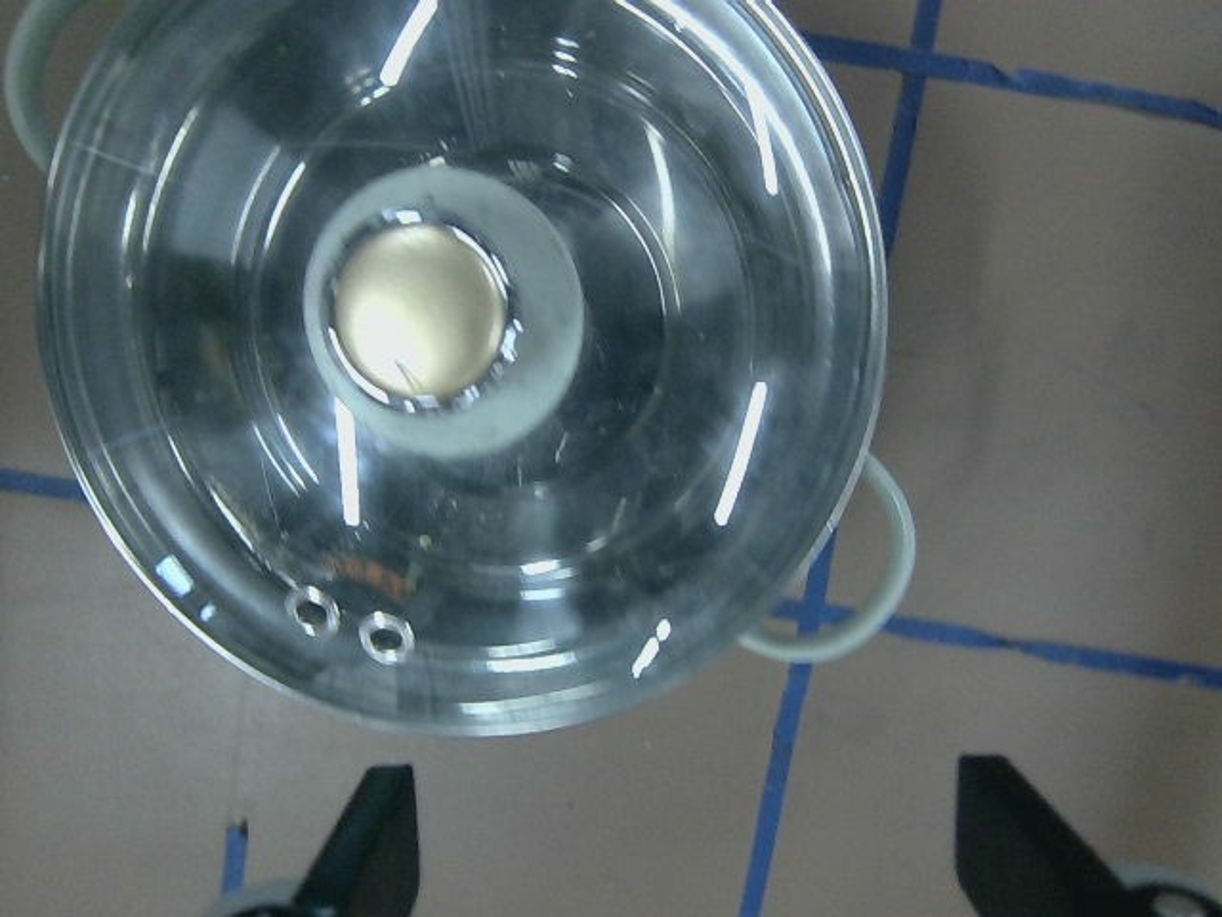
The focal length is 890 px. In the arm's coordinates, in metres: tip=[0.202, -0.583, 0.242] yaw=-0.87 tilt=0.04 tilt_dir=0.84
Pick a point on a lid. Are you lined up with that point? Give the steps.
Lid: at (464, 319)
Spot straight below the gripper: (657, 619)
Offset right in the picture: about -0.042 m
Offset up in the picture: about 0.087 m
Picture right, in the arm's axes = (cos(yaw), sin(yaw)) = (cos(-0.87), sin(-0.87)) = (0.645, -0.764)
Picture up, in the arm's axes = (-sin(yaw), cos(yaw)) = (0.764, 0.645)
Move = offset right * picture right + offset up * picture up = -0.042 * (0.645, -0.764) + 0.087 * (0.764, 0.645) = (0.039, 0.088) m
Goal = tip + move = (0.202, -0.583) + (0.039, 0.088) = (0.241, -0.495) m
Length of the move = sqrt(0.039^2 + 0.088^2) = 0.096 m
Lined up (within 0.02 m)? 0.096 >= 0.02, so no
